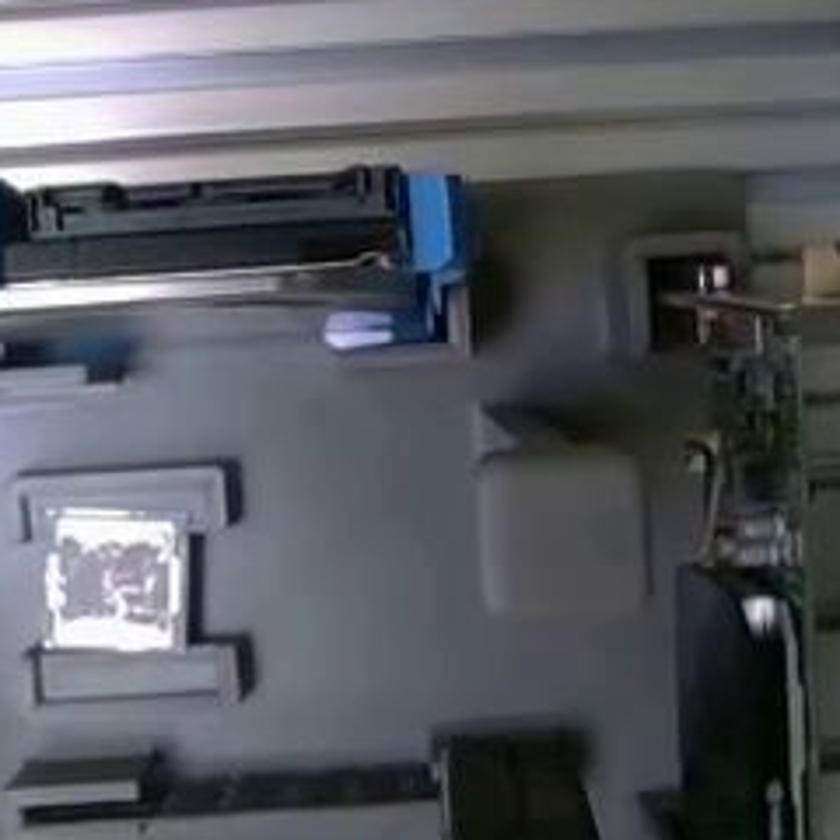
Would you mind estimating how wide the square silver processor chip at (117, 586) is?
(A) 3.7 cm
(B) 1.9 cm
A
